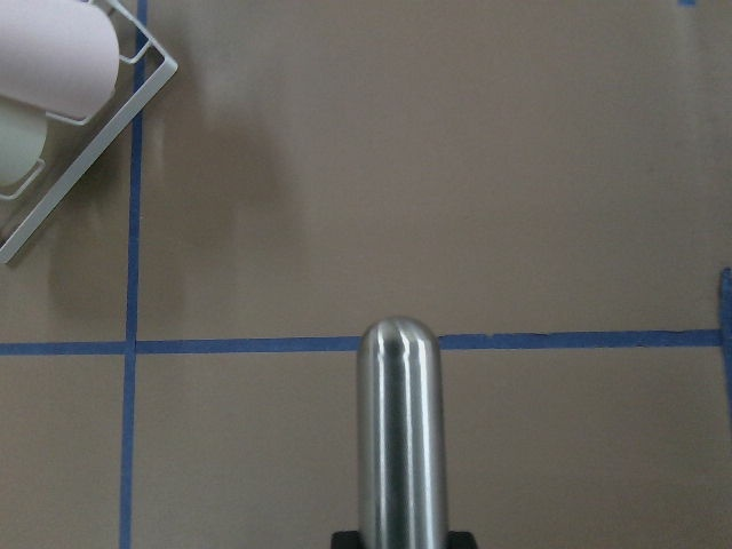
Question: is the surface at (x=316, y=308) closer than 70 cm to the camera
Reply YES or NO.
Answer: YES

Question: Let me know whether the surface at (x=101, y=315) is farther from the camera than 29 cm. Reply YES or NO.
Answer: YES

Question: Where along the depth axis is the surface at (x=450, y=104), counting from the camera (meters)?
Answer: 0.359 m

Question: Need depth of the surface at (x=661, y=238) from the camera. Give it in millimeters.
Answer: 316 mm

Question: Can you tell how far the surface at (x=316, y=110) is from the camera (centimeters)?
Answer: 38.6 cm

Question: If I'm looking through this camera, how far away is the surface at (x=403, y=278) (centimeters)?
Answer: 35.6 cm

